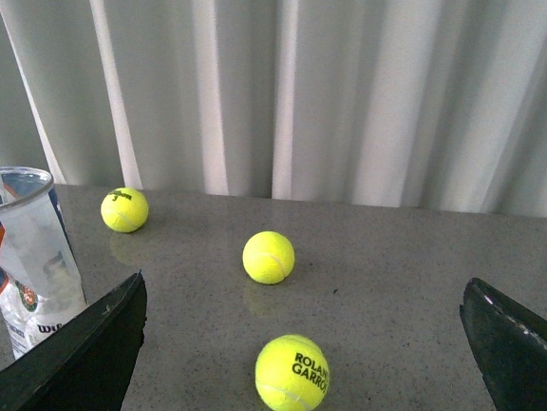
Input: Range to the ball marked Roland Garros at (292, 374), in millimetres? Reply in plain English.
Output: The distance between the lens and the ball marked Roland Garros at (292, 374) is 311 millimetres.
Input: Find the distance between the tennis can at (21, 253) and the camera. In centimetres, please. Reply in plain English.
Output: The distance between the lens and the tennis can at (21, 253) is 25.9 centimetres.
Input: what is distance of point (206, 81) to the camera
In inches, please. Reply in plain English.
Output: Measured from the camera, point (206, 81) is 23.6 inches away.
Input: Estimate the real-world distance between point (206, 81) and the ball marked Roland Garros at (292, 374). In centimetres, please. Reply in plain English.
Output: The direct distance between point (206, 81) and the ball marked Roland Garros at (292, 374) works out to 46.0 centimetres.
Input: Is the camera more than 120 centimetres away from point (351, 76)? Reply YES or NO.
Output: NO
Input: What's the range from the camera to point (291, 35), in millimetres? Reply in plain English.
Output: In camera coordinates, point (291, 35) has a depth of 544 millimetres.
